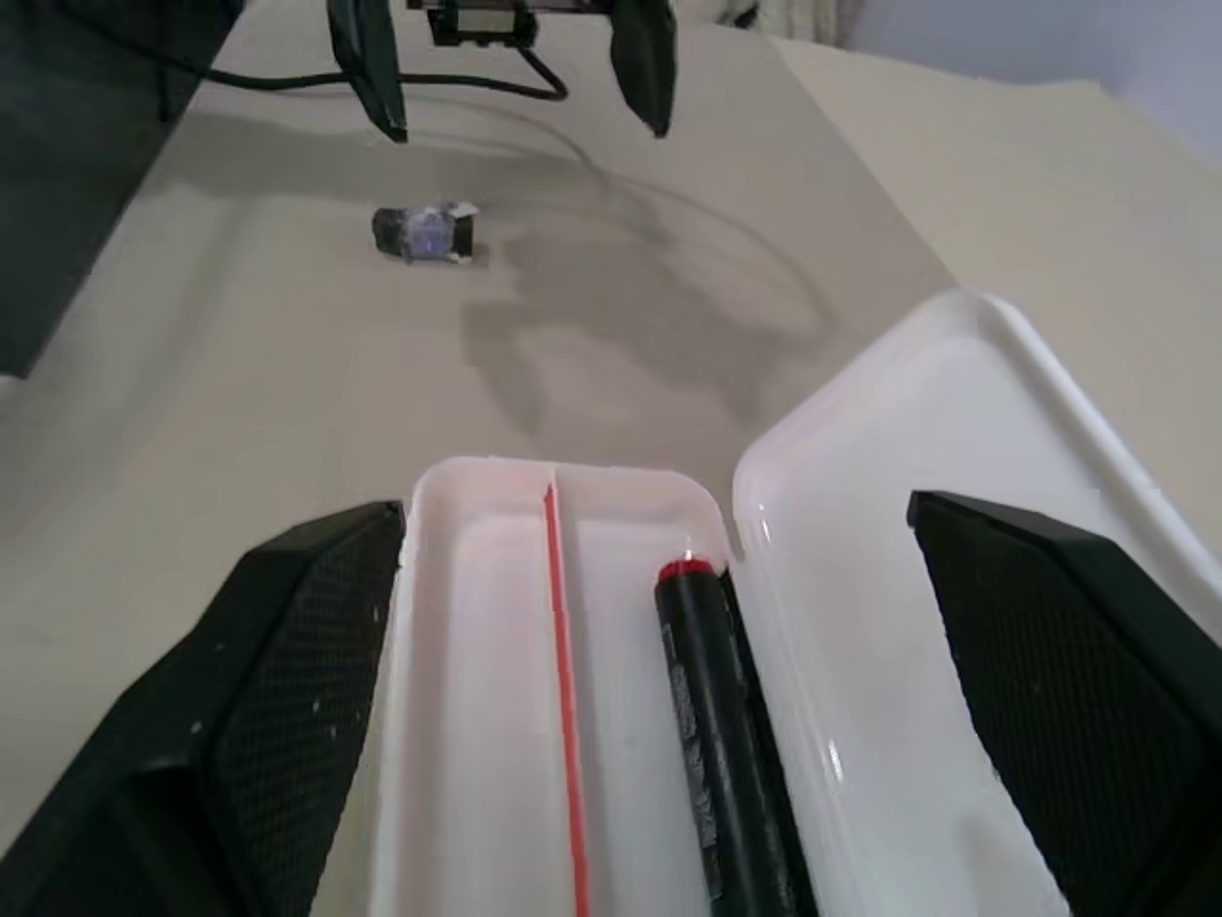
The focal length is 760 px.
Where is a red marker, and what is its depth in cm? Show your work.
Position in the image: (726, 738)
Endpoints: (683, 750), (771, 734)
Span in pixels = √((771 − 683)² + (750 − 734)²) = 89 px
Actual span ≈ 2.1 cm
Distance = focal length × actual span ÷ span in pixels = 760 × 2.1 ÷ 89 = 17.9 cm
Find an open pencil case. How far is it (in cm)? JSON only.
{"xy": [480, 765], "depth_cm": 16.7}
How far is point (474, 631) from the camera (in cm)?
19.0
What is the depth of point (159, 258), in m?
0.262
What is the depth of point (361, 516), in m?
0.091
